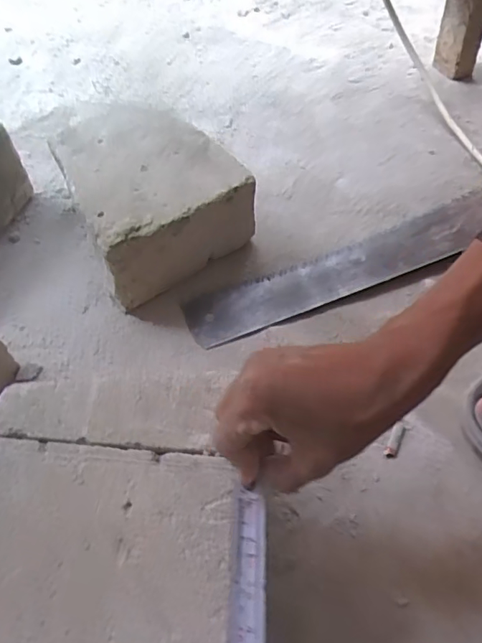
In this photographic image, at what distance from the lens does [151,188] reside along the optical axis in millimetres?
512

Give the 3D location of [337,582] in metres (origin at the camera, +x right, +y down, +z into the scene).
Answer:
(0.077, 0.209, 0.412)

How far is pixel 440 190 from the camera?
2.086 feet

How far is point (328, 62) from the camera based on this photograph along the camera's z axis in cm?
77.8

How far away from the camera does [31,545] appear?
1.111 feet

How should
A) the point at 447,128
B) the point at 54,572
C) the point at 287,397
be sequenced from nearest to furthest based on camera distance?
the point at 287,397
the point at 54,572
the point at 447,128

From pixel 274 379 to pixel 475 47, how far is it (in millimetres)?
658

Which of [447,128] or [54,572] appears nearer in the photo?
[54,572]

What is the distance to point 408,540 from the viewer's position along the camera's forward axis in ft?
1.42

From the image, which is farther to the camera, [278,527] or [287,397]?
[278,527]

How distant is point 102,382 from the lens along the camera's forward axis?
401 mm

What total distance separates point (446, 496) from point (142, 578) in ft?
0.90

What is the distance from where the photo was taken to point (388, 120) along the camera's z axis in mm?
708

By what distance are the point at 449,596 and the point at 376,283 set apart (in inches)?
11.78

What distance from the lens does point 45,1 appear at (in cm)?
89.0

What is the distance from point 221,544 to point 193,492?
0.04 meters

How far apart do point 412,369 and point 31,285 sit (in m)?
0.44

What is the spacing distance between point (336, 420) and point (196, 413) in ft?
0.42

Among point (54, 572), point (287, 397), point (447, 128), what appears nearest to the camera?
point (287, 397)

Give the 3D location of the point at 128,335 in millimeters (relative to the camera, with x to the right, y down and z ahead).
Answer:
(-117, 15, 535)

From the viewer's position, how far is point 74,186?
0.51 m

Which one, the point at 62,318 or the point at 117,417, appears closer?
the point at 117,417

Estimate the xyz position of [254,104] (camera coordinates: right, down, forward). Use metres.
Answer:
(0.019, -0.308, 0.731)
